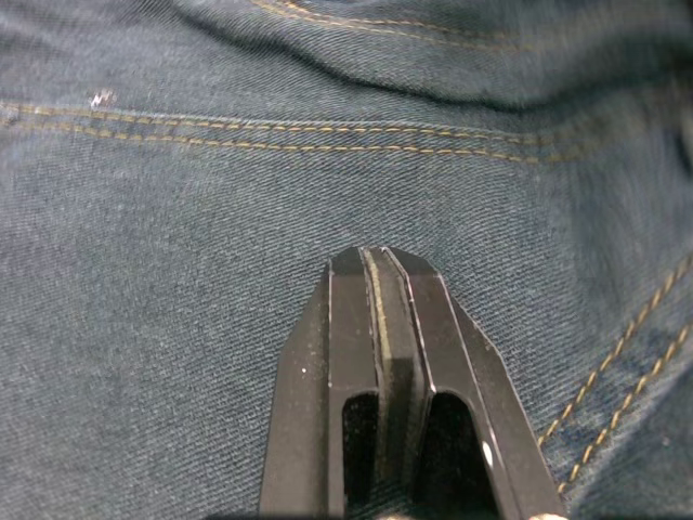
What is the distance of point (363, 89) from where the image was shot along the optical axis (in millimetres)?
116

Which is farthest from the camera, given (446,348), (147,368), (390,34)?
(390,34)

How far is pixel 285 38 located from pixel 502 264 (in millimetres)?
90

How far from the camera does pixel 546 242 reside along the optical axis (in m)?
0.094

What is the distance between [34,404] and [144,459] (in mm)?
27

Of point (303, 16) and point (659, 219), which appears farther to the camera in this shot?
point (303, 16)

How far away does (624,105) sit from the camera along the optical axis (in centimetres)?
10.2

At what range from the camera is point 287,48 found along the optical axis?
0.124 meters

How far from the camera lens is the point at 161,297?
0.321 feet

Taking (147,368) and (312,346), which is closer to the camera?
(312,346)

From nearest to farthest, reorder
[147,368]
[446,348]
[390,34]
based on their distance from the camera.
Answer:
[446,348] → [147,368] → [390,34]

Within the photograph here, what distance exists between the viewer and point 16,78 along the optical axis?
5.06 inches

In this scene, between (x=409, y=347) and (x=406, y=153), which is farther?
(x=406, y=153)

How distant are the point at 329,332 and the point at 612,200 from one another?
2.88 inches

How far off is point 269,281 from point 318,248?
0.55 inches

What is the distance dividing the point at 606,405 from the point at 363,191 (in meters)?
0.068

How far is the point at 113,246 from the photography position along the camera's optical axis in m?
0.105

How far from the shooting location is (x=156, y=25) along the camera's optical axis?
0.447 feet

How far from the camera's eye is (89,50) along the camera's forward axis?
0.133 metres

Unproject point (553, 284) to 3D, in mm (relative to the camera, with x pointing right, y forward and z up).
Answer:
(43, 89, -5)

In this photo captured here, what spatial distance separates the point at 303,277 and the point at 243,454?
3.9 cm

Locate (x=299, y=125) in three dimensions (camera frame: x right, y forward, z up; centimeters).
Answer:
(-1.2, 11.5, 3.6)

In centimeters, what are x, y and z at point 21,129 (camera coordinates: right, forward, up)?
(-9.2, 12.1, 3.7)
